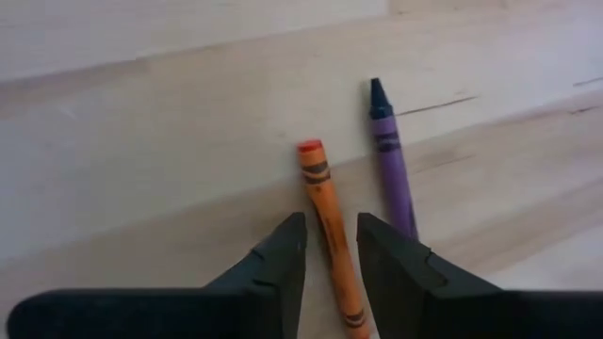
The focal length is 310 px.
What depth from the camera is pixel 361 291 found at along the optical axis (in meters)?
0.121

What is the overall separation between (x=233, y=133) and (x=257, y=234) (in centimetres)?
3.5

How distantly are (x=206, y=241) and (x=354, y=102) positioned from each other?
0.226 feet

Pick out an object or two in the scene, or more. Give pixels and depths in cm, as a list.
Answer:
- orange crayon (320, 188): 10.2 cm
- purple crayon (388, 155): 10.9 cm

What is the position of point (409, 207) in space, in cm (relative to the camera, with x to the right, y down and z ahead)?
(4.0, 1.4, 11.7)

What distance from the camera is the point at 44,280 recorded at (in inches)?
3.53

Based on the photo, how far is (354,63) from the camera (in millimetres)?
103

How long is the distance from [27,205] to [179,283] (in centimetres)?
4.8

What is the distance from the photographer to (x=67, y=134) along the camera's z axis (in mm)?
84

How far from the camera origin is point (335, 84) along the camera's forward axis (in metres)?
0.103

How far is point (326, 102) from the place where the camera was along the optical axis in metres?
0.103

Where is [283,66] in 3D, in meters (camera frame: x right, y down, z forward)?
(-0.007, -0.034, 0.097)

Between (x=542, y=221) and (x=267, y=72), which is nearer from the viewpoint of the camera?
(x=267, y=72)

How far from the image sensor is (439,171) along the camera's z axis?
0.122 meters

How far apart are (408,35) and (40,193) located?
0.411 feet

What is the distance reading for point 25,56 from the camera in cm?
7.8
